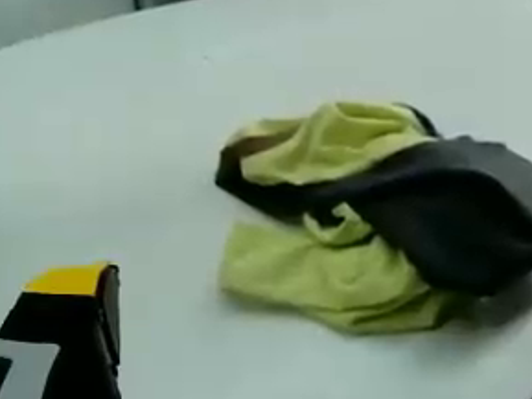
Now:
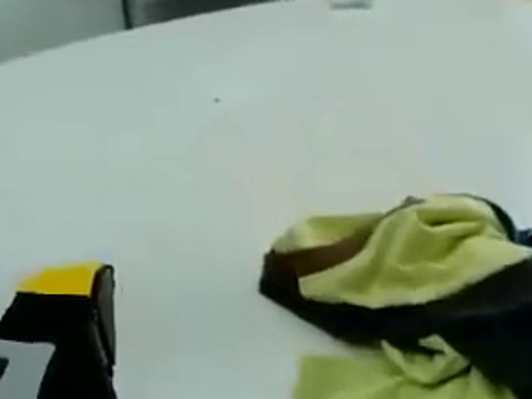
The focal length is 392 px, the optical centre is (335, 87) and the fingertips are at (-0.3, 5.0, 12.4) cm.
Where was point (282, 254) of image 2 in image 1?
[231, 147]
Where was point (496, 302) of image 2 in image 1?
[396, 174]
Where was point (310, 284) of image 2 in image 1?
[249, 165]
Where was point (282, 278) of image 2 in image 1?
[232, 169]
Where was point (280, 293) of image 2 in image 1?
[231, 183]
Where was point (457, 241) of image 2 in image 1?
[377, 135]
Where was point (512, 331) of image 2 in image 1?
[406, 196]
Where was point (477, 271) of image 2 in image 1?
[385, 151]
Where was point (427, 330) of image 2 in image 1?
[338, 200]
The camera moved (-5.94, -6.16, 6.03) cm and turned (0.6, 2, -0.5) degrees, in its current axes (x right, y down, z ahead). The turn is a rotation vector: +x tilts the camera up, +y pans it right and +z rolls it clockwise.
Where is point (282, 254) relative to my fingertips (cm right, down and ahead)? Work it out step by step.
Match in image 1: (231, 147)
Lens distortion: too large to triangulate
Depth by eye ~ 24.0 cm
Right of the camera ~ -3.5 cm
Down from the camera ~ 11.0 cm
From the fingertips = (right, down, depth) - fingertips = (-3.5, 11.0, 24.0) - (-0.3, 5.0, 12.4) = (-3.2, 6.0, 11.6) cm
Between the fingers? no
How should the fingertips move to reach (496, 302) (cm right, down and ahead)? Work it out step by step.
Match in image 1: (396, 174)
Lens distortion: too large to triangulate
Depth by eye ~ 17.5 cm
Right of the camera ~ 8.7 cm
Down from the camera ~ 11.6 cm
From the fingertips = (right, down, depth) - fingertips = (8.7, 11.6, 17.5) - (-0.3, 5.0, 12.4) = (9.0, 6.6, 5.1) cm
Between the fingers? no
